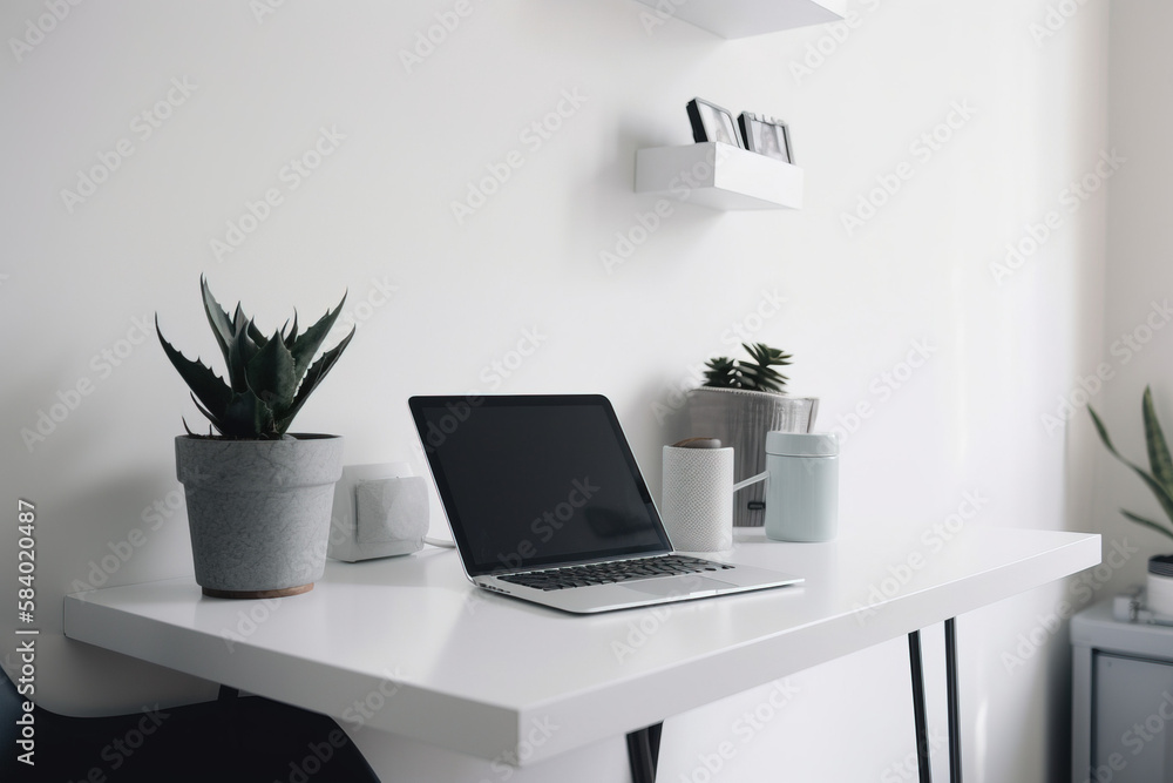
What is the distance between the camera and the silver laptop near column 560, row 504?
147.9 centimeters

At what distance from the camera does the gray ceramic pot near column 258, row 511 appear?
124.3 centimeters

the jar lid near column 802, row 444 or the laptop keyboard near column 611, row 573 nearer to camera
The laptop keyboard

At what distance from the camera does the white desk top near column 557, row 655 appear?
112.7 centimeters

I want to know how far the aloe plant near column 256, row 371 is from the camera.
125.6 centimeters

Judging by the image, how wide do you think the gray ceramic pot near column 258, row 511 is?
12.7 centimeters

